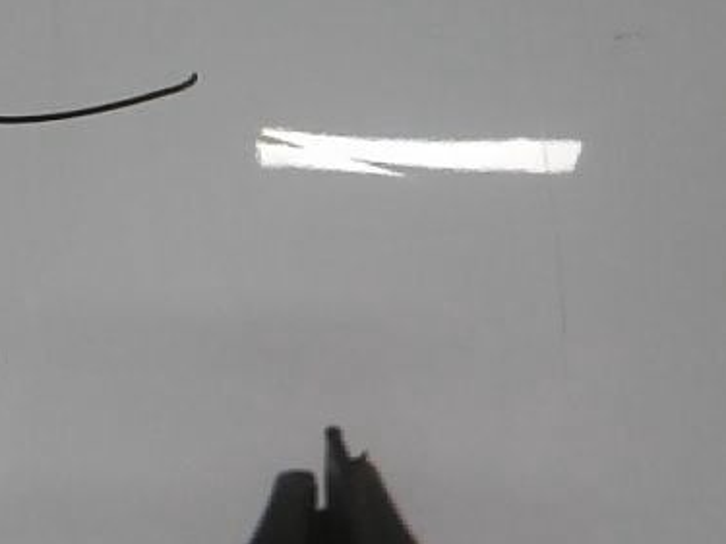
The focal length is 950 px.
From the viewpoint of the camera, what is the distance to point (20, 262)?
0.370 m

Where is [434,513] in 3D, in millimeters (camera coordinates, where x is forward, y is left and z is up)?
(364, -27, -92)

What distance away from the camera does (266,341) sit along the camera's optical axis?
37.4 centimetres

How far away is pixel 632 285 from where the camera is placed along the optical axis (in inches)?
13.74

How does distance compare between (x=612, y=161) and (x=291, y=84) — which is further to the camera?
(x=291, y=84)

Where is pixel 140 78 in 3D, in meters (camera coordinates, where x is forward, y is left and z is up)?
(0.391, 0.092, 0.080)

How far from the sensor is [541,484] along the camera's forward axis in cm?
36.1

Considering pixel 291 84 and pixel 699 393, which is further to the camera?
pixel 291 84

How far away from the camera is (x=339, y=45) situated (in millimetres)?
396

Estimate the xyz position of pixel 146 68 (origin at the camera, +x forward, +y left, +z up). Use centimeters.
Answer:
(39.2, 9.0, 8.4)

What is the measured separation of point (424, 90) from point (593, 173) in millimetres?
75

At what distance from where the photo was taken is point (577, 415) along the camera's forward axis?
0.360 meters

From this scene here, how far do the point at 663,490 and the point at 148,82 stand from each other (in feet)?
0.835

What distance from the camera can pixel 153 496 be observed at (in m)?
0.360

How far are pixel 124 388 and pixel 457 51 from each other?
7.22 inches

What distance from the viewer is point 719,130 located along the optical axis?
339 millimetres

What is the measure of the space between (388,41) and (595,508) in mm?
197

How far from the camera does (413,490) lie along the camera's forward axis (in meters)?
0.365

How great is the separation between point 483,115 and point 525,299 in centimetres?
7.3

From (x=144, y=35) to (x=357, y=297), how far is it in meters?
0.141
